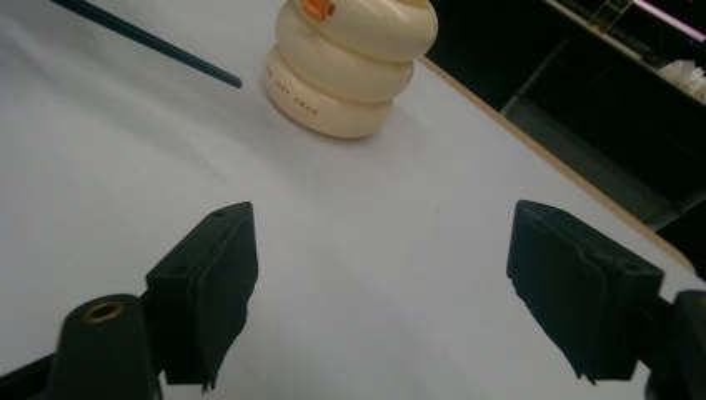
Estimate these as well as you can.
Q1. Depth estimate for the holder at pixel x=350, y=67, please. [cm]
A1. 22.5 cm.

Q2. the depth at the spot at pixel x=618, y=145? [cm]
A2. 155.6 cm.

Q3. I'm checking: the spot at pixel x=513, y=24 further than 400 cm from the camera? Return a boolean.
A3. False

